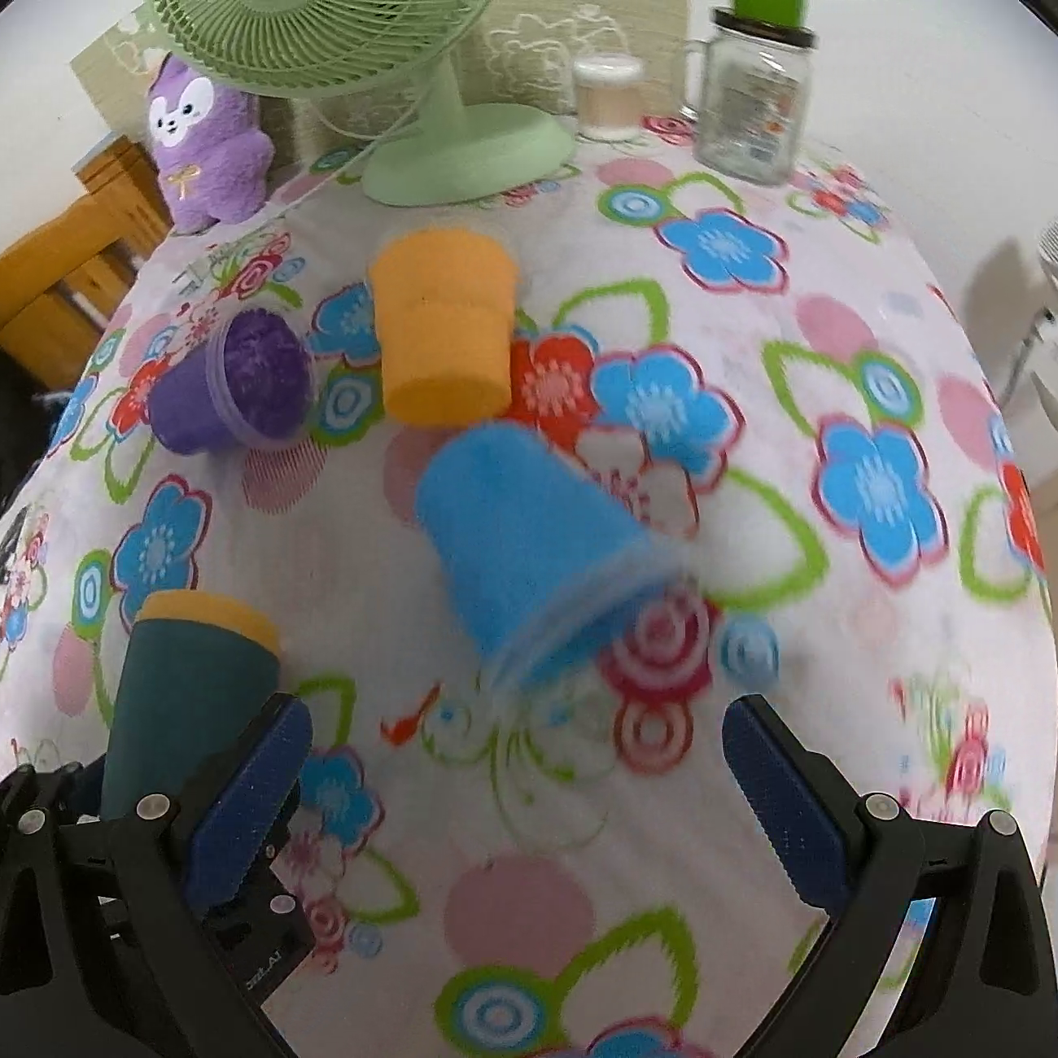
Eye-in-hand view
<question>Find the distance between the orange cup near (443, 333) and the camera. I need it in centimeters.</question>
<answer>17.9</answer>
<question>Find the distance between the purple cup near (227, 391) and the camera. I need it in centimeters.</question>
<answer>17.7</answer>
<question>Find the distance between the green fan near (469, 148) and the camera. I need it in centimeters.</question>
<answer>28.6</answer>
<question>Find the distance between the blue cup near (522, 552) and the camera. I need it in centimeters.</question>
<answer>13.2</answer>
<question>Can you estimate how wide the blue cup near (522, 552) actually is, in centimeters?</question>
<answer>5.9</answer>
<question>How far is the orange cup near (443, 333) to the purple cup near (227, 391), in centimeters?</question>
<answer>9.5</answer>
